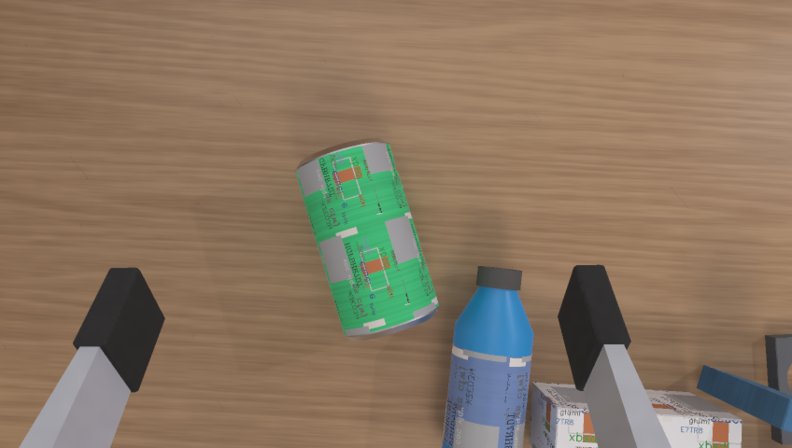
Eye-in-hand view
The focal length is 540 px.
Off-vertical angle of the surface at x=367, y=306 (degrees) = 71
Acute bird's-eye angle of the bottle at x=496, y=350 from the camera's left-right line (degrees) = 84
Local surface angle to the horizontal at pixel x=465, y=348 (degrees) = 51
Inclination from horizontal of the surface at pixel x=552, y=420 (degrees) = 89
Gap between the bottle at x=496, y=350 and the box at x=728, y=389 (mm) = 129
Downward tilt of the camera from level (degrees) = 88
